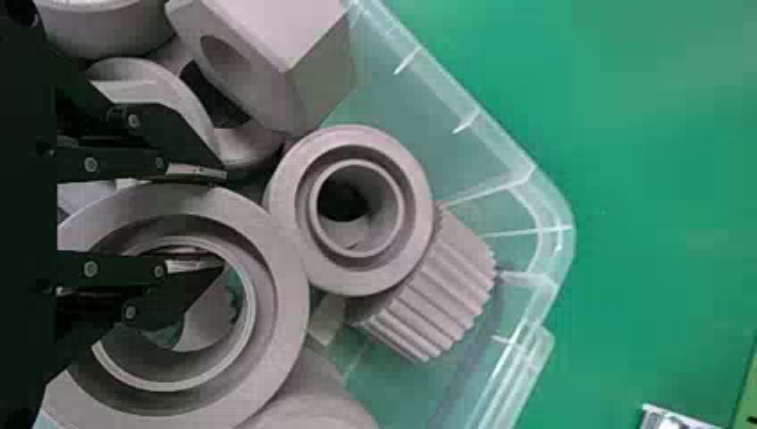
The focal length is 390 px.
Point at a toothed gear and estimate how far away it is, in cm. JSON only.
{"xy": [418, 317], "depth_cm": 23.3}
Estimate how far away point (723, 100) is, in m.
0.566
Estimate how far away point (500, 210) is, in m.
0.261
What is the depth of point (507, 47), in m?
0.427
